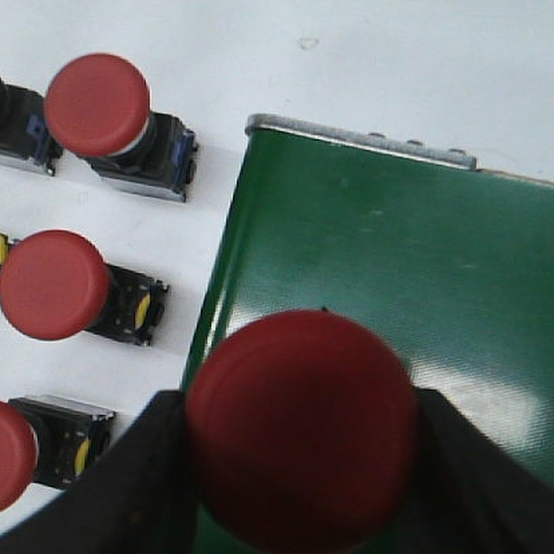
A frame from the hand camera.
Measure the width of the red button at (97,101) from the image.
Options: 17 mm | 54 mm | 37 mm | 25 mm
37 mm
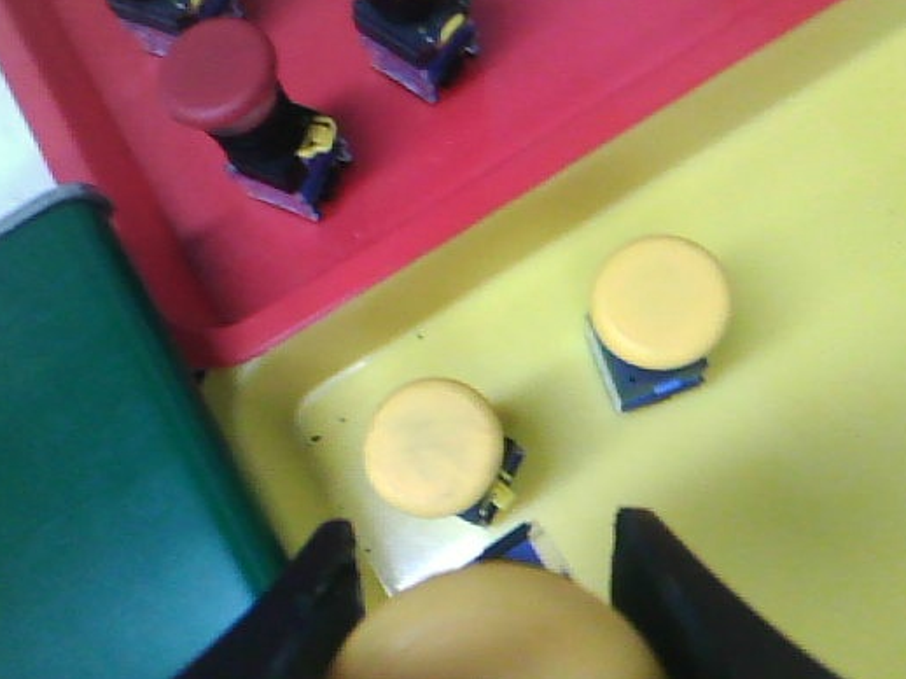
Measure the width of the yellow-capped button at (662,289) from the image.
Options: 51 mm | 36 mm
36 mm
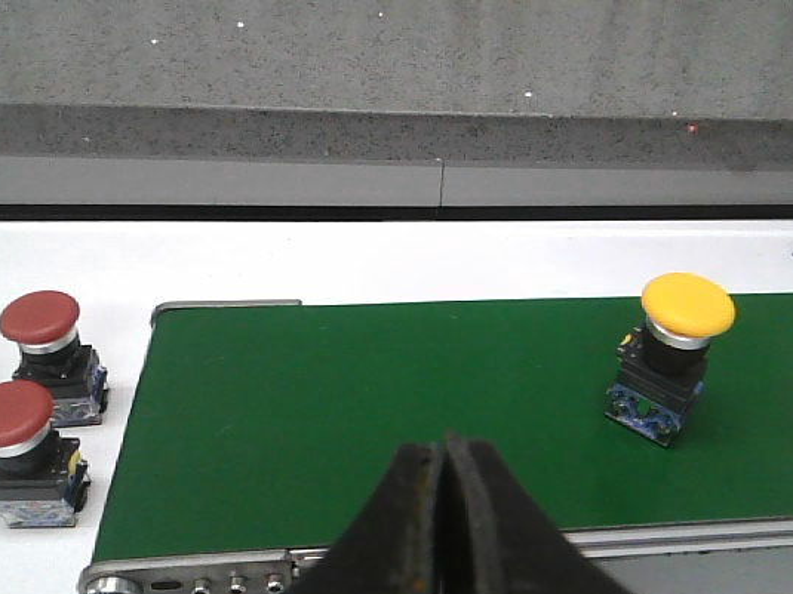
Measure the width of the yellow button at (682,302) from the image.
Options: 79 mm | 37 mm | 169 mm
37 mm
